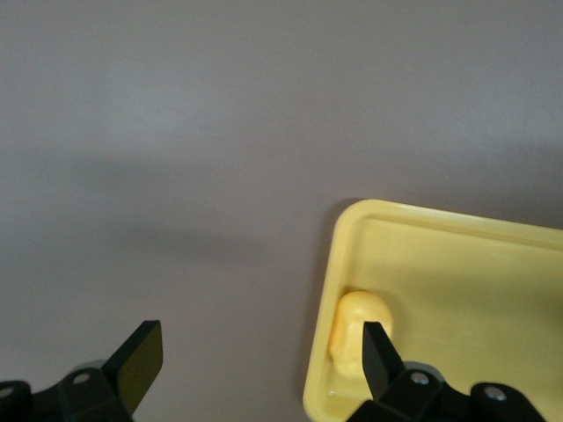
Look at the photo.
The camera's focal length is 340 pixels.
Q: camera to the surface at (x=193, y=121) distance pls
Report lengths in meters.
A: 0.368m
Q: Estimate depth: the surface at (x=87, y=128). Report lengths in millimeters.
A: 386mm
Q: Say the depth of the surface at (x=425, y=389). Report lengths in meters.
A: 0.099m
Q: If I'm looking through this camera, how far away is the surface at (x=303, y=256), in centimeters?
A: 37.5cm
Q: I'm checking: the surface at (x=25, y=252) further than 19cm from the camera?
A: yes
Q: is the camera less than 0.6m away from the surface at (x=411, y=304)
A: yes
